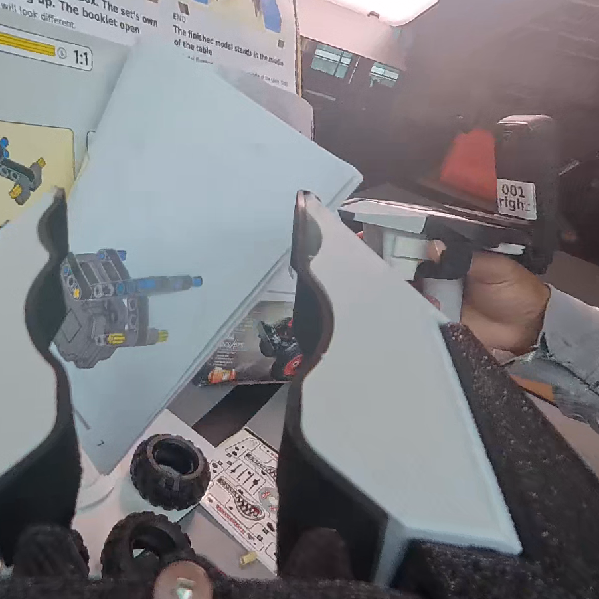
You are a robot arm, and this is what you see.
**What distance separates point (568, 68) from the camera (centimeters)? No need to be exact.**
505 centimeters

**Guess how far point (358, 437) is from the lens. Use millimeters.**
77 millimeters

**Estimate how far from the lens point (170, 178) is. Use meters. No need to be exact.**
0.17 meters

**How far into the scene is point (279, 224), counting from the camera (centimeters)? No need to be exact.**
17 centimeters

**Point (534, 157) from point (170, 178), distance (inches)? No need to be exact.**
14 inches

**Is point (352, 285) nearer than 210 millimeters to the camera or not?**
Yep

